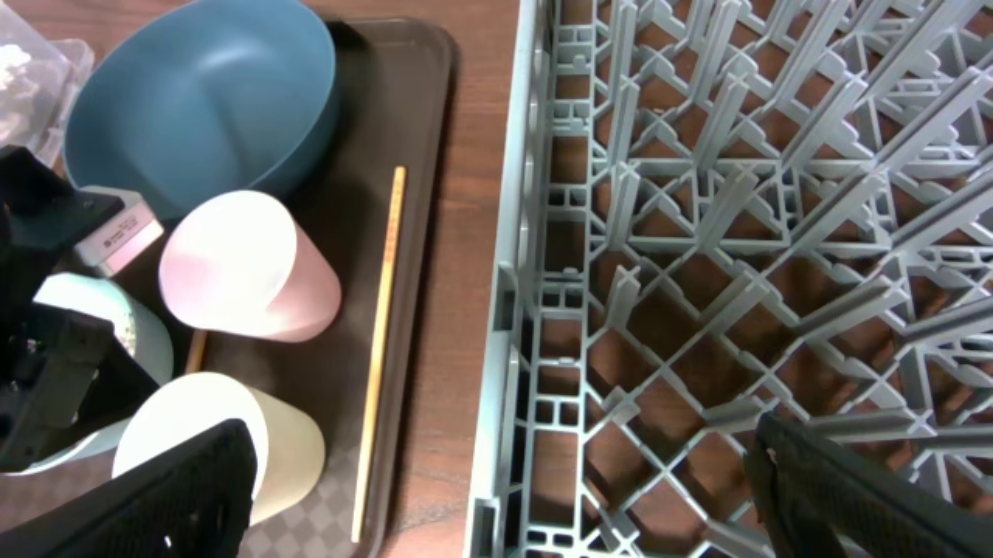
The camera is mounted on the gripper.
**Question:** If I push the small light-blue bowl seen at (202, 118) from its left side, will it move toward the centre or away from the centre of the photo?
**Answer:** toward the centre

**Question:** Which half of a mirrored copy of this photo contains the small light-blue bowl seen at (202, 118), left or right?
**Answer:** right

